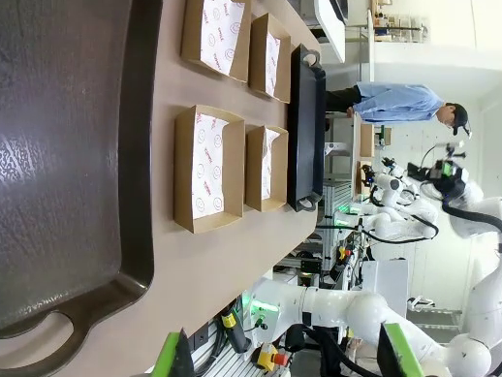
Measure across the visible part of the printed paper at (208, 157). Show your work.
Real size ≈ 13.0 cm
Opposite edges: (206, 215), (211, 116)
Apparent size = √((211 - 206)² + (215 - 116)²) = 99 px
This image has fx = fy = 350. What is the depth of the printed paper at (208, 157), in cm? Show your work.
Depth = focal length × real size / apparent size = 350 × 13.0 / 99 = 46.0 cm
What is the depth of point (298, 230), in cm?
95.5
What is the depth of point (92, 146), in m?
0.26
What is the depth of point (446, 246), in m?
4.15
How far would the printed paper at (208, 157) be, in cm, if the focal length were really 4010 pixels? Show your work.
Depth = focal length × real size / apparent size = 4010 × 13.0 / 99 = 526.6 cm
